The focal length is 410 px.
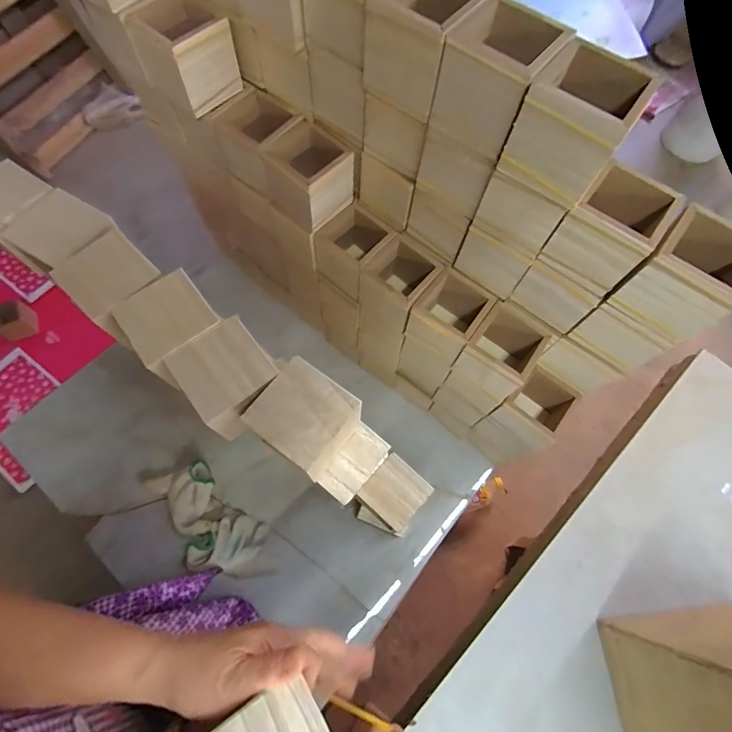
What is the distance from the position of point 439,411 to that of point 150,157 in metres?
1.764

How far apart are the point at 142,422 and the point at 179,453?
115mm

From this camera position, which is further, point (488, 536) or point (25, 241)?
point (488, 536)

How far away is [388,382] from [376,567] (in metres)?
0.368

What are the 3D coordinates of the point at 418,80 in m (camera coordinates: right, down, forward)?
(0.058, -0.313, 0.445)

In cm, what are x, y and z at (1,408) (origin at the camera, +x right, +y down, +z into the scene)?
(-123.4, 14.5, 137.5)

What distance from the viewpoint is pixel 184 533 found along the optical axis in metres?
0.768

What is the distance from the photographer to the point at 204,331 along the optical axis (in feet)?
1.444

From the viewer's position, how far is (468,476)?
0.835m

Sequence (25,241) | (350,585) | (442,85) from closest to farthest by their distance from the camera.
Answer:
1. (442,85)
2. (25,241)
3. (350,585)

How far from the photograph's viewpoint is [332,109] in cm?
54.3

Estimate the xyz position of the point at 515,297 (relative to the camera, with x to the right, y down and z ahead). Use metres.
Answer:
(0.211, -0.096, 0.573)

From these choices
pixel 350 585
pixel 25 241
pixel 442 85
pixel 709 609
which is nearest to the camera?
pixel 442 85

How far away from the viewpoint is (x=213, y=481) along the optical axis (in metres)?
0.814

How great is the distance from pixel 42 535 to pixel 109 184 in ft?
4.702

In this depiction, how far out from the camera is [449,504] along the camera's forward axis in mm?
828

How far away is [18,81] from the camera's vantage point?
1.617m

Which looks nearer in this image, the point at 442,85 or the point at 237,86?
the point at 442,85

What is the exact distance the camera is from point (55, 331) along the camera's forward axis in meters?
1.456

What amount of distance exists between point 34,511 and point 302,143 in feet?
4.765

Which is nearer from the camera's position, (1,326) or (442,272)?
(442,272)

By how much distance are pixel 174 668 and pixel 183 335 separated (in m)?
0.295

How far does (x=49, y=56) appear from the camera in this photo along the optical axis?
1616mm
